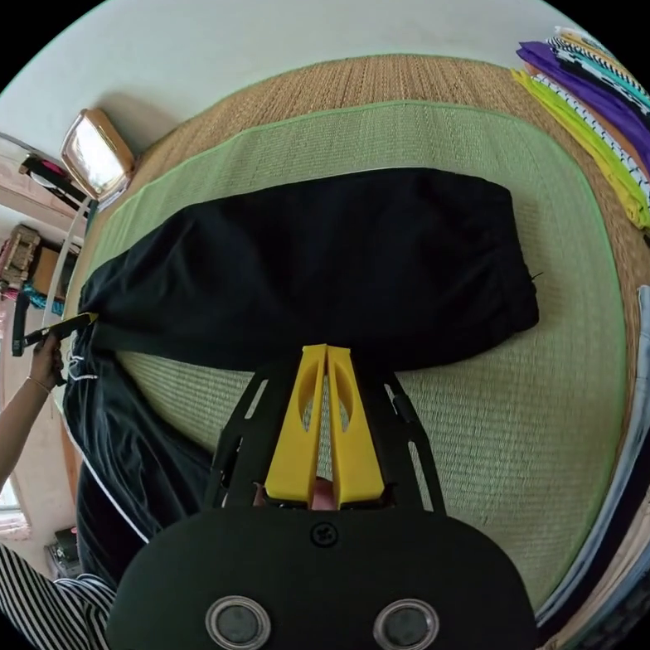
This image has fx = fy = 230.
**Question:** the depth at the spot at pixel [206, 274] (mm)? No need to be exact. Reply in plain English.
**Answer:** Somewhere near 218 mm.

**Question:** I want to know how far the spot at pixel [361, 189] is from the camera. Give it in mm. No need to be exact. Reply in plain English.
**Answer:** Close to 188 mm.

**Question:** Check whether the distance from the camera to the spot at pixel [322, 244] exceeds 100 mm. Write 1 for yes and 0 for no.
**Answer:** 1

